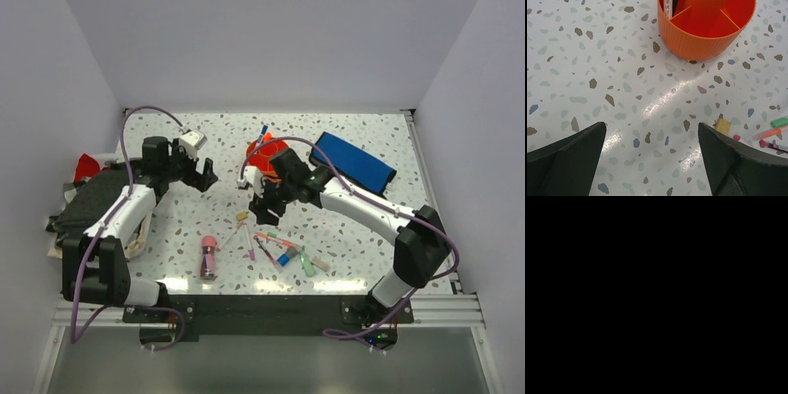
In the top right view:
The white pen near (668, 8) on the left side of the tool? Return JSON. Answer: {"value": false}
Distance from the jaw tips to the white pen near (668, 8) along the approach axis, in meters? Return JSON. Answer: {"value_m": 0.20}
